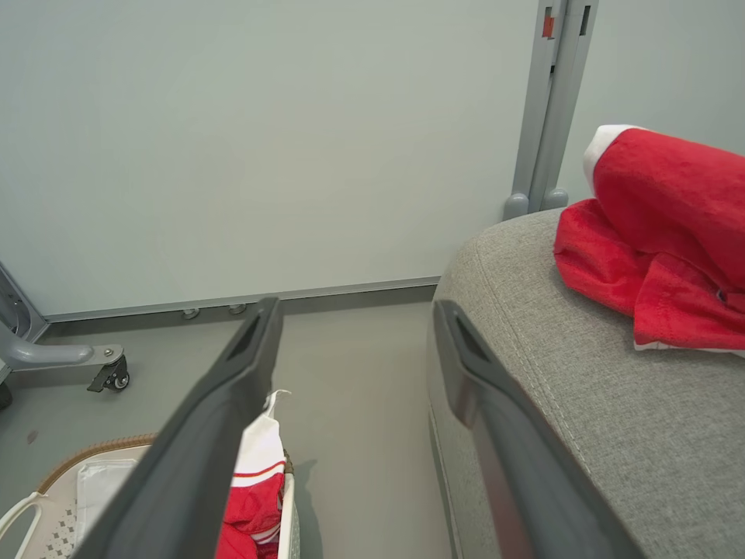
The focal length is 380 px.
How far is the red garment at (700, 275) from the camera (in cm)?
19.9
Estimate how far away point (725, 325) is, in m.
0.199
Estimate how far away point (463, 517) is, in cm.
30.7
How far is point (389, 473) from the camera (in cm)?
52.0
